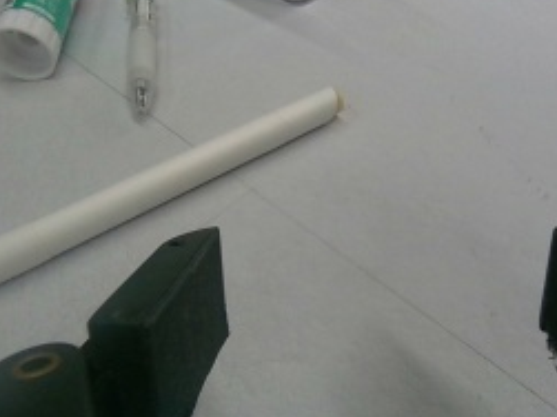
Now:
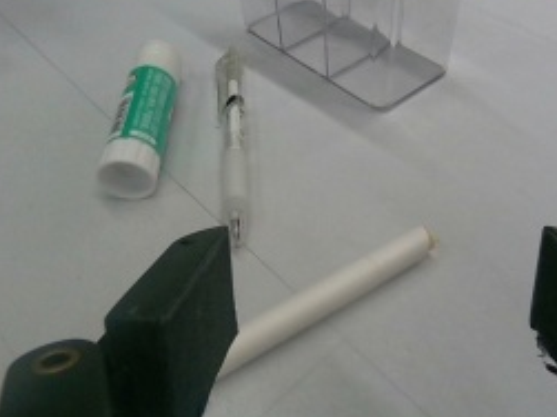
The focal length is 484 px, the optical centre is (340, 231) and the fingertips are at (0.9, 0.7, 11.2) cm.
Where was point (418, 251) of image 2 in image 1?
[326, 112]
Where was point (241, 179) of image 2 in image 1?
[148, 55]
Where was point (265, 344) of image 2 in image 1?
[167, 194]
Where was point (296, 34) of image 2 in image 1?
out of view
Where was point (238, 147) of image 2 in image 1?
[146, 28]
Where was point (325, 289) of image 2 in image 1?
[228, 139]
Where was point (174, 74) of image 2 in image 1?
out of view
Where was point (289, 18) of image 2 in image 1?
out of view
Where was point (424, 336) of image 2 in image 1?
[333, 184]
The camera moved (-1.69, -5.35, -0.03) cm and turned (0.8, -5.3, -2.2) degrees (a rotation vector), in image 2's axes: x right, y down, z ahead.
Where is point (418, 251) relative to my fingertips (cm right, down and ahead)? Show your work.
Match in image 1: (326, 112)
Lens distortion: small
With the camera's turn undone = (326, 112) rotated by (-0.8, 5.3, 2.2) degrees = (375, 119)
Shift in y = 119 - 251 = -132 px
Pixels from centre = 119 - 231 = -112 px
Depth = (focal length * move down - pixels from centre * move ahead) / shift = (484 * (-5.35) - (-112) * (-0.03)) / (-132) = (-2589.4 - 3.36) / (-132) = -2592.76 / (-132) = 19.6 cm
Right of the camera = (x - centre x) * depth / focal length = (418 - 340) * 19.6 / 484 = 3.2 cm
Down from the camera = (y - centre y) * depth / focal length = (251 - 231) * 19.6 / 484 = 0.8 cm
Offset = (right, down, depth) - fingertips = (3.2, 0.8, 19.6) - (0.9, 0.7, 11.2) = (2.3, 0.1, 8.4) cm
Would closing now pinch that exact spot? no
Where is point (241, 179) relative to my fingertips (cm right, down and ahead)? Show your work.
Match in image 1: (148, 55)
Lens distortion: small
With the camera's turn undone = (148, 55) rotated by (-0.8, 5.3, 2.2) degrees = (205, 62)
Shift in y = 62 - 179 = -117 px
Pixels from centre = 62 - 231 = -169 px
Depth = (focal length * move down - pixels from centre * move ahead) / shift = (484 * (-5.35) - (-169) * (-0.03)) / (-117) = (-2589.4 - 5.07) / (-117) = -2594.47 / (-117) = 22.2 cm
Right of the camera = (x - centre x) * depth / focal length = (241 - 340) * 22.2 / 484 = -4.5 cm
Down from the camera = (y - centre y) * depth / focal length = (179 - 231) * 22.2 / 484 = -2.4 cm
Offset = (right, down, depth) - fingertips = (-4.5, -2.4, 22.2) - (0.9, 0.7, 11.2) = (-5.4, -3.1, 11.0) cm
Would closing now pinch that exact spot? no
